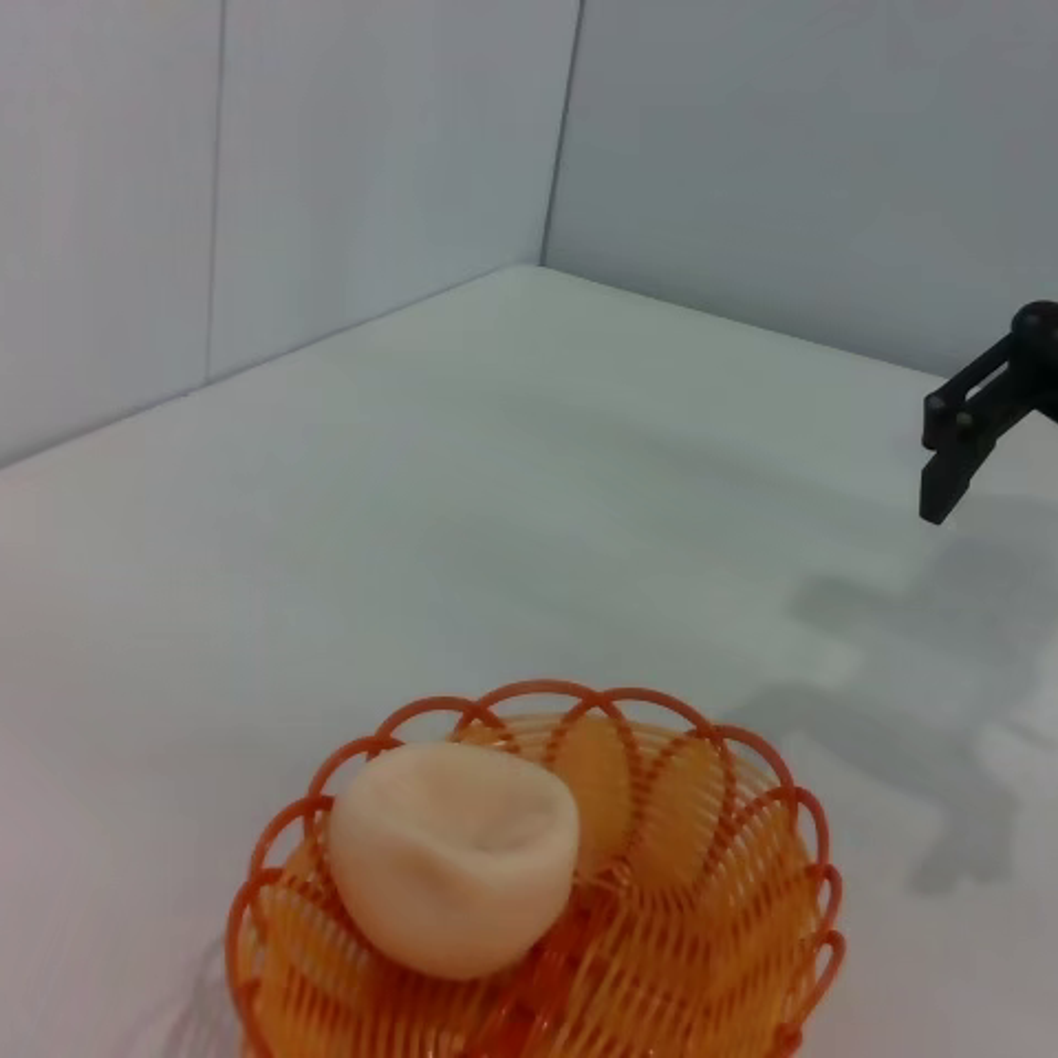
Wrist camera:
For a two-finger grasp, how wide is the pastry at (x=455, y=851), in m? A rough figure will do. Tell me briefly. Measured across, the pastry at (x=455, y=851) comes to 0.06 m.
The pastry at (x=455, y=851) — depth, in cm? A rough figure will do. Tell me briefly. The range from the camera to the pastry at (x=455, y=851) is 31 cm.
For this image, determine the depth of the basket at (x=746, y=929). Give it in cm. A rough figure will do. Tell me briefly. The range from the camera to the basket at (x=746, y=929) is 34 cm.
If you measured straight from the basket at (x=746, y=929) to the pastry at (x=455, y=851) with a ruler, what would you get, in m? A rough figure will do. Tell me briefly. The pastry at (x=455, y=851) lies at a distance from the basket at (x=746, y=929) of about 0.08 m.
